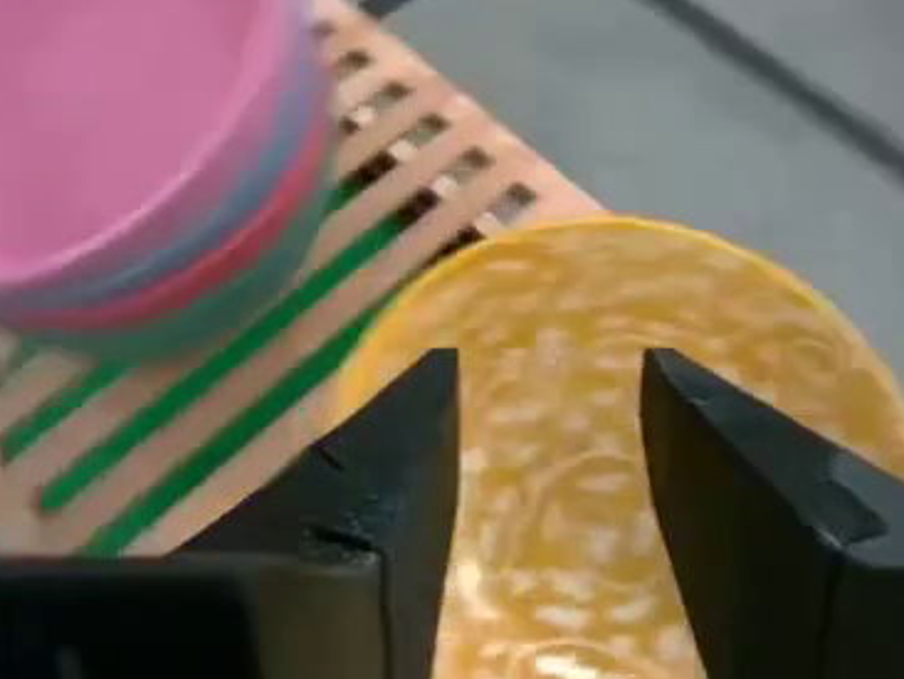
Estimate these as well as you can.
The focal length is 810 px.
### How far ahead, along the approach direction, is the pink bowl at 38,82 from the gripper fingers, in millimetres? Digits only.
198

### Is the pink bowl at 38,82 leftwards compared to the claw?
Yep.

